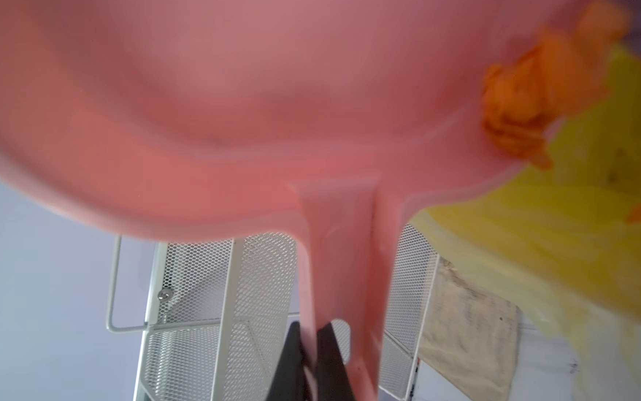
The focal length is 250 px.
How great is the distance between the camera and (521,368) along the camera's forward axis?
30.9 centimetres

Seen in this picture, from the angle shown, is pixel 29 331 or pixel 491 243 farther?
pixel 29 331

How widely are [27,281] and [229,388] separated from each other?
0.751ft

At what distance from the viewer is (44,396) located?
0.236 meters

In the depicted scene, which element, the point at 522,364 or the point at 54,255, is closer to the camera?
the point at 54,255

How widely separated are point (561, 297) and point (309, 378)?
0.083 m

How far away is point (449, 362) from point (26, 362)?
50.2cm

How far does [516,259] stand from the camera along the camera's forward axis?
0.326 feet

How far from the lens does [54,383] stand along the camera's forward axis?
0.237m

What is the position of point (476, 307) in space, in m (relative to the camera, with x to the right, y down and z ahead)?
(0.213, 0.137, 0.350)

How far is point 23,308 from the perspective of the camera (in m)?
0.219

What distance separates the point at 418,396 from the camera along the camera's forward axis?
42.3 centimetres

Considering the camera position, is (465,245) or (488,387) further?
(488,387)

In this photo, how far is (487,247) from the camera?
0.354 ft

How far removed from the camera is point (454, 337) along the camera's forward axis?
1.231 ft

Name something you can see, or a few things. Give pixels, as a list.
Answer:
- pink dustpan (233, 94)

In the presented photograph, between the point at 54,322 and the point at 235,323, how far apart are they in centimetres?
22.9

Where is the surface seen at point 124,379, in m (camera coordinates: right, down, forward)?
(-0.209, 0.178, 0.258)
